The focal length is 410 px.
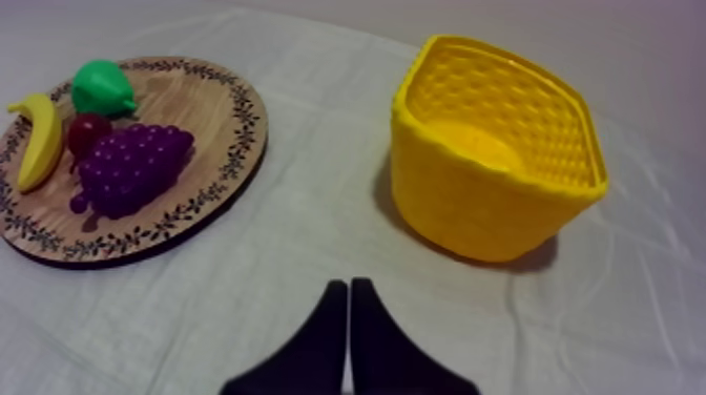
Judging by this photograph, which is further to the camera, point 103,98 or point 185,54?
point 185,54

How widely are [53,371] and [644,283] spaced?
20.82 inches

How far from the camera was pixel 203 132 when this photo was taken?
1.210ft

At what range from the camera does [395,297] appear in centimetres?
29.7

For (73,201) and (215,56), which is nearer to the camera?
(73,201)

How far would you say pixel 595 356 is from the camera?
0.938 ft

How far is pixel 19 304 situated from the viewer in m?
0.215

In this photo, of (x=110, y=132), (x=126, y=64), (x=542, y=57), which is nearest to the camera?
(x=110, y=132)

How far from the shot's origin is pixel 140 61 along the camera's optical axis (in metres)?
0.433

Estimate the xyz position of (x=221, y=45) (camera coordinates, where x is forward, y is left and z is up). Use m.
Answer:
(0.501, 0.194, 0.208)

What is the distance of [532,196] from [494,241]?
0.196ft

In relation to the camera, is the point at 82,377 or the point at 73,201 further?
the point at 73,201

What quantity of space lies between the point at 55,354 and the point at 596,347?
41.8 centimetres

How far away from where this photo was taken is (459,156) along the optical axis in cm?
25.4

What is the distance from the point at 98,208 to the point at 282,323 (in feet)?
0.581

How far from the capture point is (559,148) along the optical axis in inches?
15.09

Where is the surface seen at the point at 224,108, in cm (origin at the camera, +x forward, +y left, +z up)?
(39.4, 14.3, 9.2)

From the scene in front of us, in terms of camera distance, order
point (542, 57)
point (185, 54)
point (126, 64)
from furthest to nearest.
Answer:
point (542, 57), point (185, 54), point (126, 64)

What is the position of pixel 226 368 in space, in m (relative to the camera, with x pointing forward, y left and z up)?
(0.232, 0.087, -0.107)

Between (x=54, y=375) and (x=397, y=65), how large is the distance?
521 mm

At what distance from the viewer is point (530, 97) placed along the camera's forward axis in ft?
1.366

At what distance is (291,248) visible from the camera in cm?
30.8

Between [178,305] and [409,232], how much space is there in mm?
193
